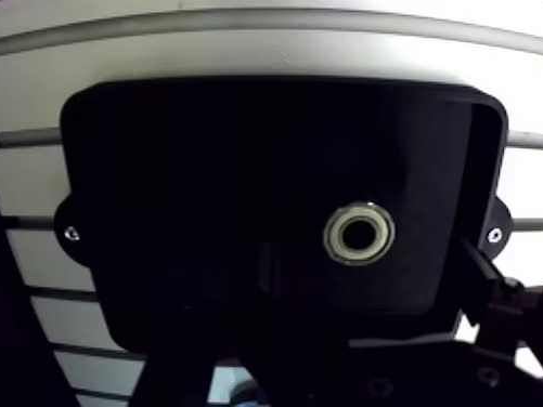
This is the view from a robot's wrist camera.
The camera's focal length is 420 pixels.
the black rectangular plastic tray @ <215, 162> distance from lens (centimetres) ... 17.9
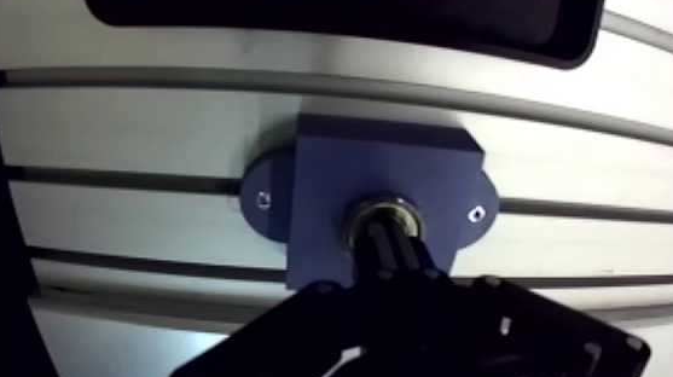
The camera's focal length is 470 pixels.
the bearing @ <401, 210> distance from lens (centimetres) ... 18.2
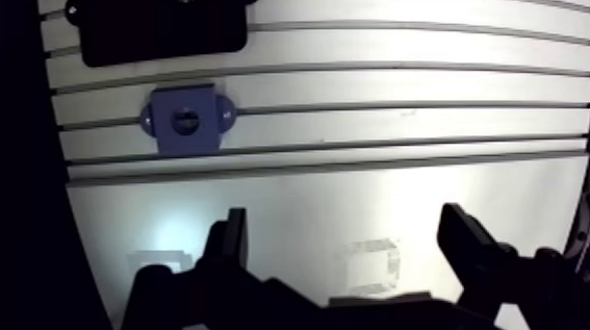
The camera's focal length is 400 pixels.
the point at <509, 93> distance from lens (centimetres) ... 48.9
